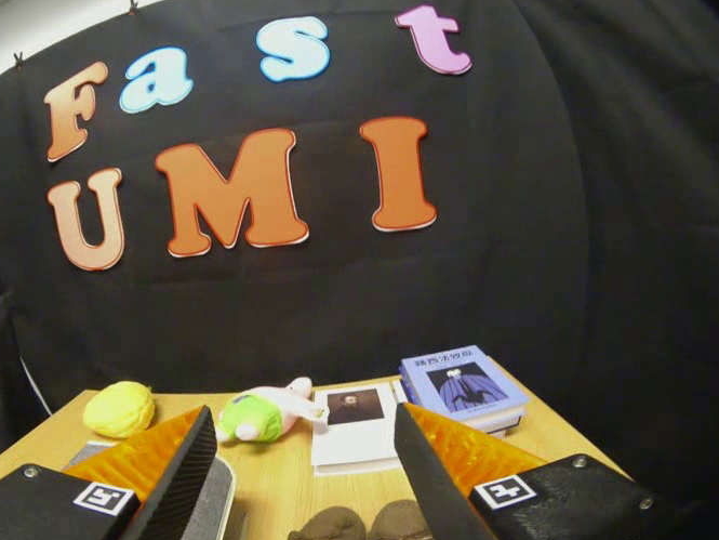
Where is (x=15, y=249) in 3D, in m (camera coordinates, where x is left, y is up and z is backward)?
(1.090, 0.071, -0.735)

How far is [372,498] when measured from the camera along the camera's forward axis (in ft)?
1.366

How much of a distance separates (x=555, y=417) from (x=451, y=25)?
1.163 m

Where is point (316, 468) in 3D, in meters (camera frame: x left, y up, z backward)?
(0.055, -0.359, -0.476)

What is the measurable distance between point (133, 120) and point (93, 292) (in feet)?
1.881

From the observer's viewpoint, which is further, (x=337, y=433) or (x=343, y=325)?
(x=343, y=325)

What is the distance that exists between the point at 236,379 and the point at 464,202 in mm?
801

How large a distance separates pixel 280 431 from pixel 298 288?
0.407 metres

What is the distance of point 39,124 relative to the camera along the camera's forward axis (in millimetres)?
690

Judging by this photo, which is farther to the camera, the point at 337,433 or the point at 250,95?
the point at 250,95

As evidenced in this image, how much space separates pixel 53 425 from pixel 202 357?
49.1 cm

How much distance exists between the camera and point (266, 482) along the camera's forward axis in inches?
18.20

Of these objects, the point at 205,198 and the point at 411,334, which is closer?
the point at 205,198

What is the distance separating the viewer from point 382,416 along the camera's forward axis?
591 mm

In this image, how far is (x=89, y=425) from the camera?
1.657ft

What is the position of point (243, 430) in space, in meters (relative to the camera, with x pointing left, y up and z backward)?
(0.182, -0.308, -0.512)

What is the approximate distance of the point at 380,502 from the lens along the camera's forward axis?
15.95 inches

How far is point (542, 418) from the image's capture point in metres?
0.526

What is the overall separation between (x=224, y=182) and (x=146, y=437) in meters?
0.804

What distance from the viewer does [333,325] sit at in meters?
0.880

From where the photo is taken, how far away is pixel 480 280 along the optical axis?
904 millimetres
